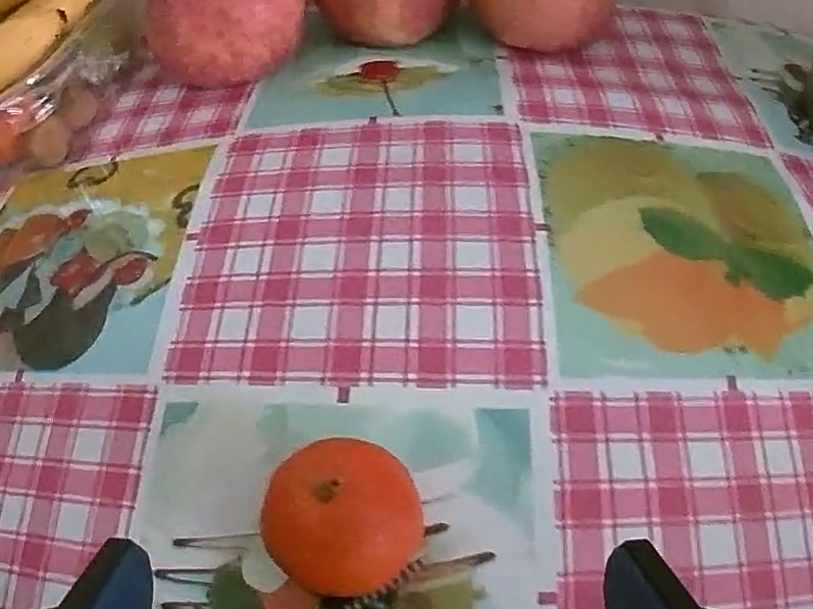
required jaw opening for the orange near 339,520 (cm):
3.8
